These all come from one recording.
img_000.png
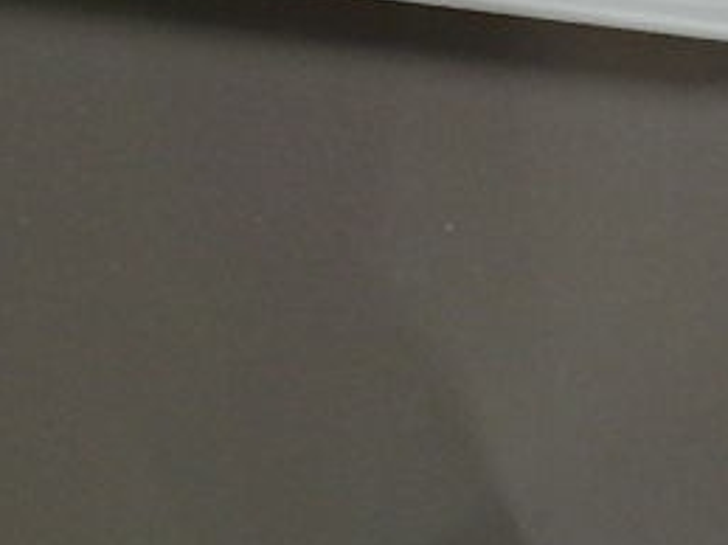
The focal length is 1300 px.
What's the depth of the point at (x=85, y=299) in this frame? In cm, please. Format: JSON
{"value_cm": 26.8}
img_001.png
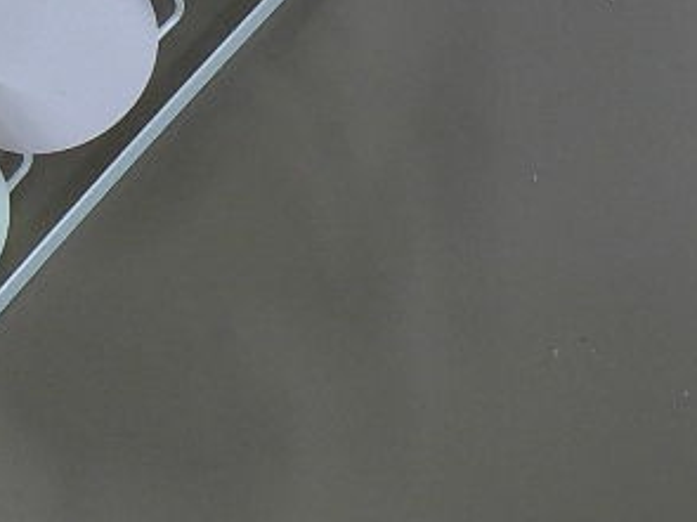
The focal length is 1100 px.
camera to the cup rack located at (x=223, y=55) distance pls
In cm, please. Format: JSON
{"value_cm": 46.6}
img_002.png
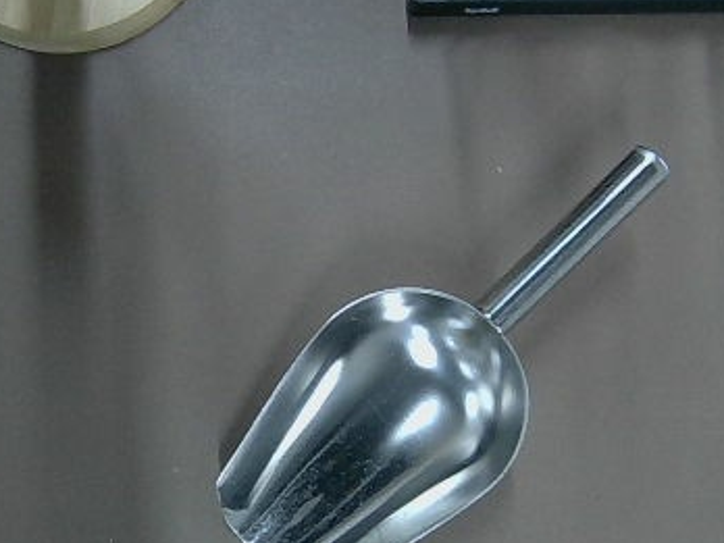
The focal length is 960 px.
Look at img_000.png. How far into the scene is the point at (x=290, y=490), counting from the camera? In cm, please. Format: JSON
{"value_cm": 26.6}
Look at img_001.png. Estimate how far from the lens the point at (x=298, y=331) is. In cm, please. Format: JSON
{"value_cm": 44.1}
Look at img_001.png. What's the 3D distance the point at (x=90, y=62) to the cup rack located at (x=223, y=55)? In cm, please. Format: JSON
{"value_cm": 12.3}
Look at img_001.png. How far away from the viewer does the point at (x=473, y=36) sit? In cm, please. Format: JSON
{"value_cm": 46.9}
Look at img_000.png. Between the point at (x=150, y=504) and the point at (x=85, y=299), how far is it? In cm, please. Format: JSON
{"value_cm": 4.4}
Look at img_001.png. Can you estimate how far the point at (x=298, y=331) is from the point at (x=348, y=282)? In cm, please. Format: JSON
{"value_cm": 2.8}
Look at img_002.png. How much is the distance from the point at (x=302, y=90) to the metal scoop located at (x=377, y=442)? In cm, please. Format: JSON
{"value_cm": 16.7}
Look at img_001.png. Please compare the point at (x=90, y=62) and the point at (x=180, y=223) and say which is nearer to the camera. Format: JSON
{"value": "point at (x=90, y=62)"}
